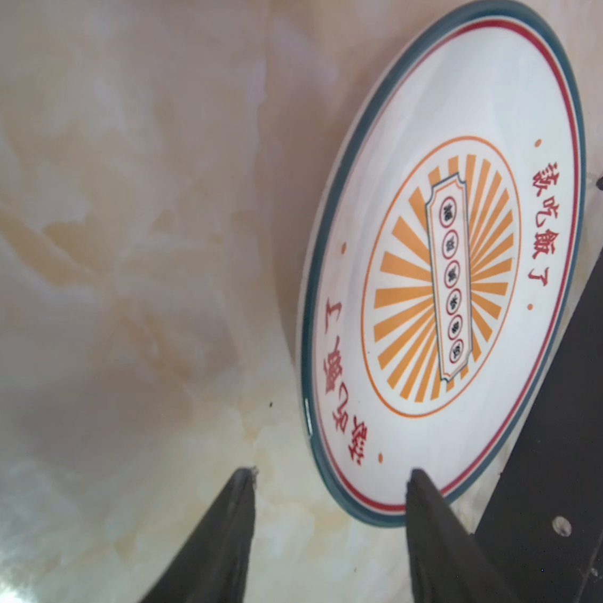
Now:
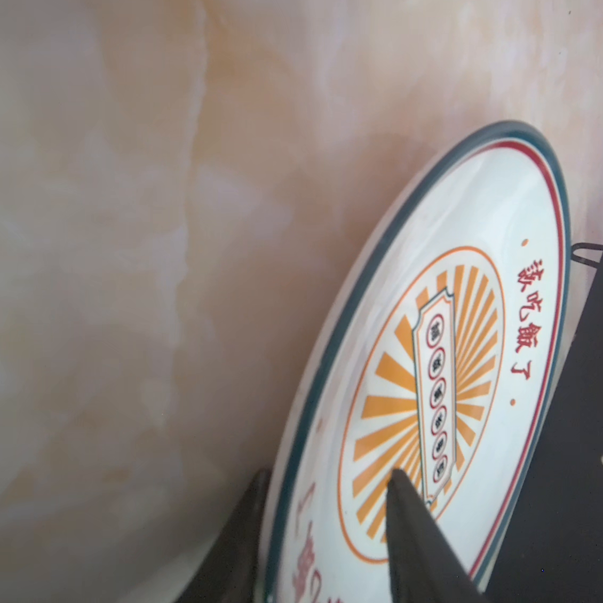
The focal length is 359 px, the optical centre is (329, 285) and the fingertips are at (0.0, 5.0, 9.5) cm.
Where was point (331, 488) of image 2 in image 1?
[355, 320]
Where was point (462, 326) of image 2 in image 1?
[475, 215]
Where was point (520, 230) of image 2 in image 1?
[533, 130]
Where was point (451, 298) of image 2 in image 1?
[463, 184]
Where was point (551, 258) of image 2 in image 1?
[566, 162]
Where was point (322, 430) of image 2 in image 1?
[344, 253]
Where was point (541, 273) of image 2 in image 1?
[556, 177]
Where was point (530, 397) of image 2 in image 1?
[547, 304]
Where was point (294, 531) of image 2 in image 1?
[323, 325]
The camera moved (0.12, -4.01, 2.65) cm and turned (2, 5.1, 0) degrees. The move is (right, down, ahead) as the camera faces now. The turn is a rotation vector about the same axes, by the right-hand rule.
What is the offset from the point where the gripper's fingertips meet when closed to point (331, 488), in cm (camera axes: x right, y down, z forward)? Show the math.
Same point in image 1: (355, 320)
Lens distortion: small
Corrected for the turn = (355, 320) rotated by (-2, -5.1, 0) degrees = (323, 333)
Disparity in y = 333 - 488 = -155 px
Pixels from centre = 333 - 285 = 48 px
Depth = (focal length * move down - pixels from centre * move ahead) / disparity = (359 * (-4.01) - 48 * 2.65) / (-155) = (-1439.59 - 127.2) / (-155) = -1566.79 / (-155) = 10.1 cm
Right of the camera ~ 0.1 cm
Down from the camera ~ 5.4 cm
Offset = (right, down, depth) - fingertips = (0.1, 5.4, 10.1) - (0.0, 5.0, 9.5) = (0.1, 0.4, 0.6) cm
Between the fingers? yes
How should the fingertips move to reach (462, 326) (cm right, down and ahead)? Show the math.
Same point in image 1: (475, 215)
Lens distortion: small, but non-square pixels can throw off triangulation
Estimated depth ~ 14.0 cm
Right of the camera = (x - centre x) * depth / focal length = (462 - 329) * 14.0 / 359 = 5.2 cm
Down from the camera = (y - centre y) * depth / focal length = (326 - 285) * 14.0 / 359 = 1.6 cm
Offset = (right, down, depth) - fingertips = (5.2, 1.6, 14.0) - (0.0, 5.0, 9.5) = (5.2, -3.4, 4.5) cm
Between the fingers? no
